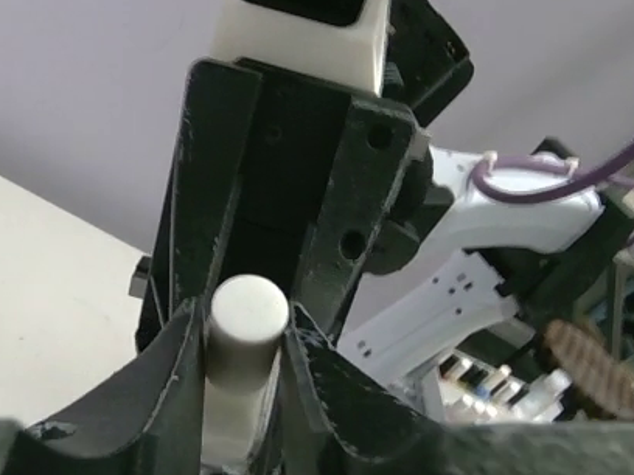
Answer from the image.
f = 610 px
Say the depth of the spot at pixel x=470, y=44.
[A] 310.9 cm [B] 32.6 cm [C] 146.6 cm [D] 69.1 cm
[D]
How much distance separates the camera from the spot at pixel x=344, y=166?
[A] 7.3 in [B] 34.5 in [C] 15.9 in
[A]
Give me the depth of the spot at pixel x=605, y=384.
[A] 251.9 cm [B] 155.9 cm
[B]
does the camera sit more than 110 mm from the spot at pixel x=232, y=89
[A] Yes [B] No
[A]
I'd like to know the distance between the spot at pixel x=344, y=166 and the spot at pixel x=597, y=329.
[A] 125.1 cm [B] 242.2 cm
[B]
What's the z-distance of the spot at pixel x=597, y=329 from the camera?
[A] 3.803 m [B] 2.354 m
[B]
